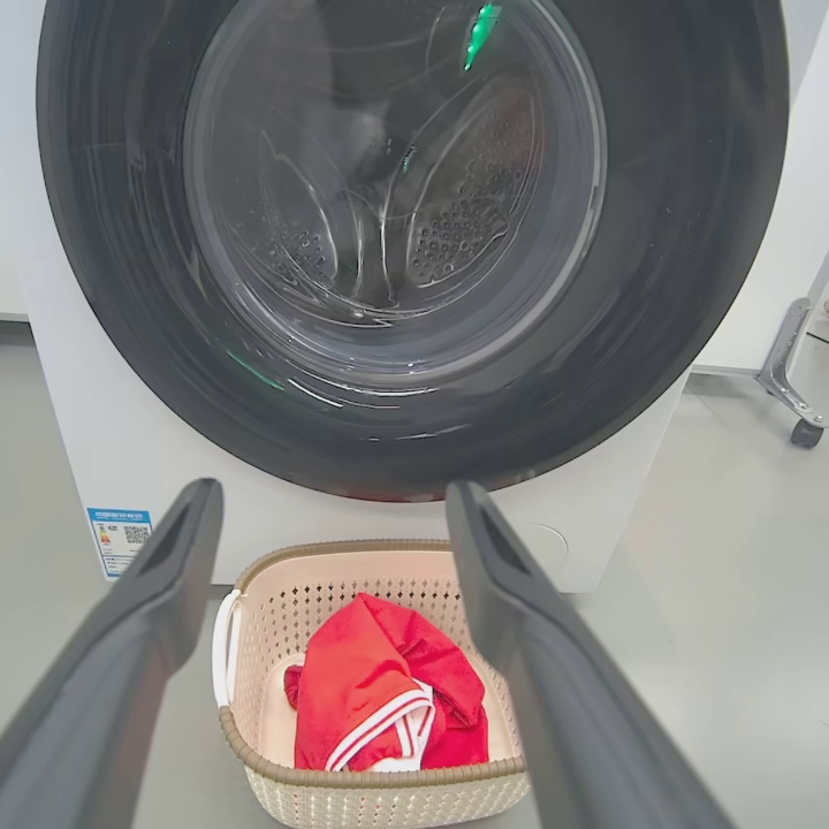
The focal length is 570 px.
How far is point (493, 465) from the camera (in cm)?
46.0
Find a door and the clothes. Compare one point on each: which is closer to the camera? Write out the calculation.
Door: at (679, 230), depth ≈ 34.3 cm
Clothes: at (381, 692), depth ≈ 44.5 cm
Comparison: 34.3 < 44.5
Closer to the camera: door
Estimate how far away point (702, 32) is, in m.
0.291
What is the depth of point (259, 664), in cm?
51.7
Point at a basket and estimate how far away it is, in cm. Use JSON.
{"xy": [356, 796], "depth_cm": 35.4}
